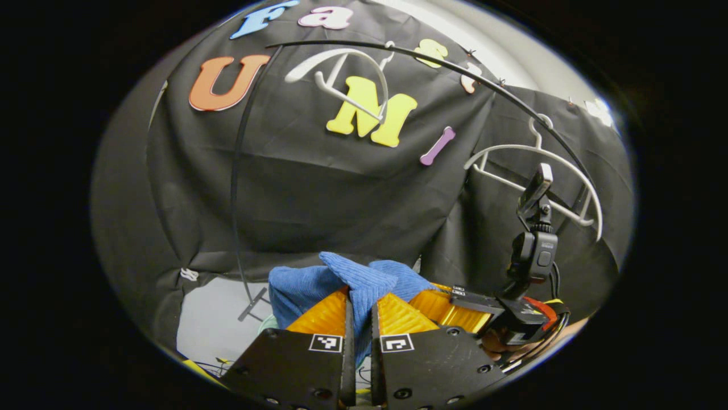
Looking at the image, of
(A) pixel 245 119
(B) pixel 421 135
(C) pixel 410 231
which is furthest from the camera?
(C) pixel 410 231

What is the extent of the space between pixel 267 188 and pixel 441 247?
0.942 m

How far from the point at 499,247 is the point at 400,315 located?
844 millimetres

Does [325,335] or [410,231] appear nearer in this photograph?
[325,335]

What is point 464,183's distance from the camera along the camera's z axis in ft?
3.002

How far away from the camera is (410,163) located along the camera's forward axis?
77.8cm

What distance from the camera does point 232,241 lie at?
67.0cm

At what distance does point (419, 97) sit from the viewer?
604 mm

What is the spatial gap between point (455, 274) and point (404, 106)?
95.3 cm

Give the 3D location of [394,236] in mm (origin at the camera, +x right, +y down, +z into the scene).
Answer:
(181, 191, 1016)

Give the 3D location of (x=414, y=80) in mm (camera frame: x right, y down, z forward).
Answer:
(213, -597, 548)

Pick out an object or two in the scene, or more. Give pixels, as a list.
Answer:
- black rail (455, 68)
- white hanger (347, 86)

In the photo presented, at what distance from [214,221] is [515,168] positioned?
1.409 m

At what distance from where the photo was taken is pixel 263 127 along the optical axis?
489 mm

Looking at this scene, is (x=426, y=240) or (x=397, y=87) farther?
(x=426, y=240)

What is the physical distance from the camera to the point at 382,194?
814mm

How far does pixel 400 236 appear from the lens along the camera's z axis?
1.028 metres

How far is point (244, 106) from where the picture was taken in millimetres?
415
